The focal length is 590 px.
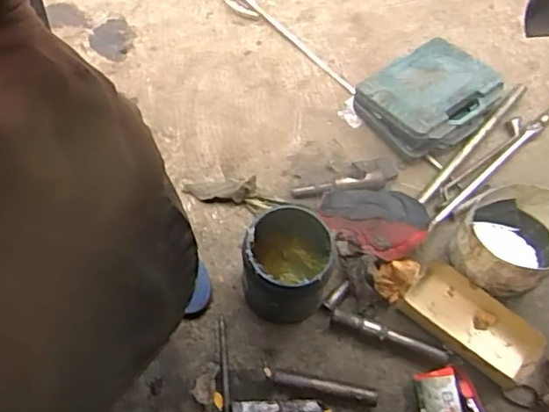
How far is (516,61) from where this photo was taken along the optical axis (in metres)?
1.252

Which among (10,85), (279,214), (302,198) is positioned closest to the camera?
(10,85)

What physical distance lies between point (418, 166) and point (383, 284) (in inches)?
10.98

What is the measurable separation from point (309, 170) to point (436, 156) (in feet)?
0.802

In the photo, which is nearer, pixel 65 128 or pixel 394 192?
pixel 65 128

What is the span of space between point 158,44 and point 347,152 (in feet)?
1.492

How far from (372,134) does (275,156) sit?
19.4 cm

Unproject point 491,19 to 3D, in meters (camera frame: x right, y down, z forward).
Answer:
(0.471, -0.406, 1.292)

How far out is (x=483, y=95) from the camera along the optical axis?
1104mm

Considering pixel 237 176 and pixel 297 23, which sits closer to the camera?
pixel 237 176

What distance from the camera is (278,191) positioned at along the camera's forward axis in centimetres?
106.8

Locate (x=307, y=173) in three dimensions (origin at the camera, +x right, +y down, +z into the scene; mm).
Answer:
(60, -60, 1087)

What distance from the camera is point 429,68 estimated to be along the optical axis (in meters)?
1.129

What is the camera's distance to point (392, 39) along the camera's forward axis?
1.218 meters

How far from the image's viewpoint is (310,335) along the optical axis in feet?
3.145

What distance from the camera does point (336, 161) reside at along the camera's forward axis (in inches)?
43.68

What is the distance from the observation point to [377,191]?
105.6cm

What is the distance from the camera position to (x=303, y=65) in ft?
3.957

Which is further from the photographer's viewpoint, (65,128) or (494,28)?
(494,28)

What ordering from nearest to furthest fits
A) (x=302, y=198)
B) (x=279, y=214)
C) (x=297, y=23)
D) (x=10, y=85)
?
(x=10, y=85)
(x=279, y=214)
(x=302, y=198)
(x=297, y=23)

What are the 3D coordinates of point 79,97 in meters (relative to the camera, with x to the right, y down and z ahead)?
(-0.117, -0.065, 0.341)

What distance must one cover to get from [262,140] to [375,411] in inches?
20.10

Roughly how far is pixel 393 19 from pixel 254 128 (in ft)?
1.331
